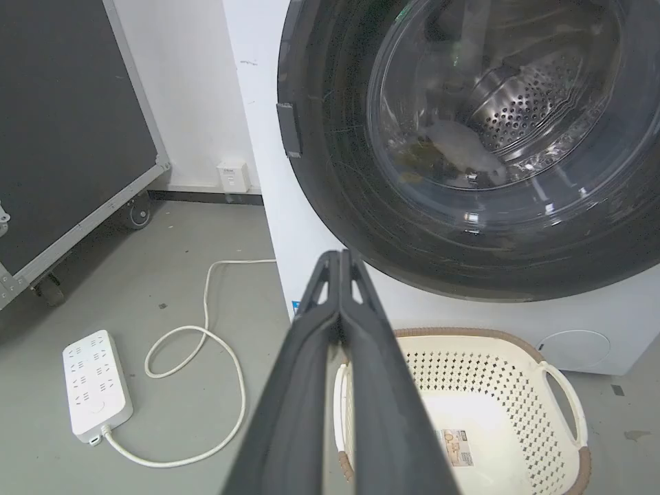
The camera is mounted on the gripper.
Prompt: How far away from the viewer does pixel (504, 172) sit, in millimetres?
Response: Around 427 millimetres.

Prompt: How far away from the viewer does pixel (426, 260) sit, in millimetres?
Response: Around 449 millimetres.

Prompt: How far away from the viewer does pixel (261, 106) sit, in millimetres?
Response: Around 405 millimetres.

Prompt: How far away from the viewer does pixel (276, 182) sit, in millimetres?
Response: Around 468 millimetres.

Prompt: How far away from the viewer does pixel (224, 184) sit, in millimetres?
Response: Around 1183 millimetres.

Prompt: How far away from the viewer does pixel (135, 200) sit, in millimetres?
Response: Around 1131 millimetres.

